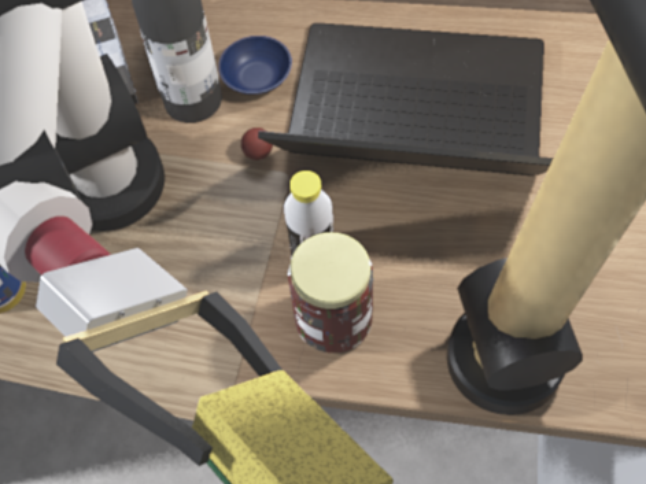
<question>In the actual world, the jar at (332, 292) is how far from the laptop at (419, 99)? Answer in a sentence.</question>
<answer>The segment joining the jar at (332, 292) and the laptop at (419, 99) has a length of 35.2cm.</answer>
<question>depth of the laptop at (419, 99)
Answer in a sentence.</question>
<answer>From where the picture was taken, the laptop at (419, 99) is about 112.0cm away.</answer>
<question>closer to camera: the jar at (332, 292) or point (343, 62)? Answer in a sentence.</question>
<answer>Of the jar at (332, 292) and point (343, 62), the one in front from the camera's view is the jar at (332, 292).</answer>
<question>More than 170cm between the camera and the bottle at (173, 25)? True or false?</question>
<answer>false</answer>
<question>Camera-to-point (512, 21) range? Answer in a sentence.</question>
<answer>The distance from the camera to point (512, 21) is 119.0cm.</answer>
